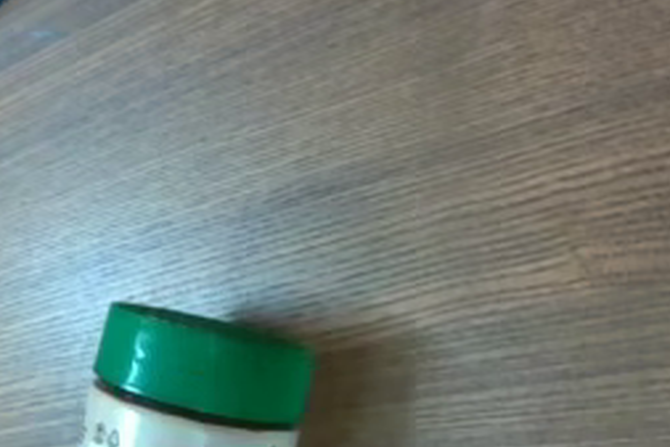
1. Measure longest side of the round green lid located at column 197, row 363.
6.2 cm.
